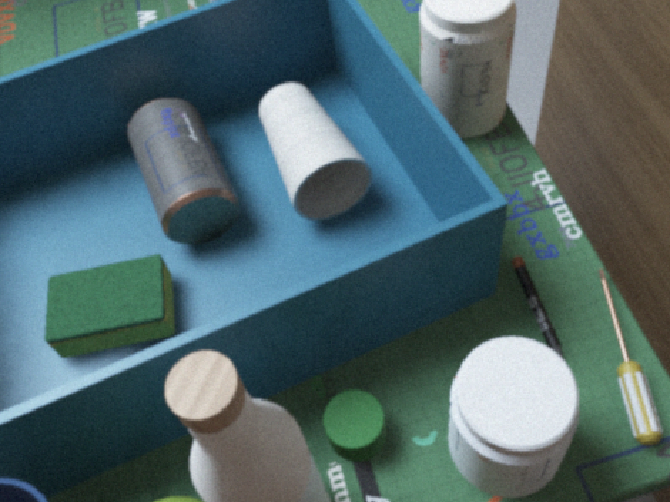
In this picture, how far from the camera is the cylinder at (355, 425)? 50 cm.
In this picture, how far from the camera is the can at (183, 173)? 58 cm.
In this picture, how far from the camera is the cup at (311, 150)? 58 cm.
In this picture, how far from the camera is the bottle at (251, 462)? 34 cm.
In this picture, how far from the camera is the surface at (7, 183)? 67 cm.
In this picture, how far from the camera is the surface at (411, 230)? 61 cm.
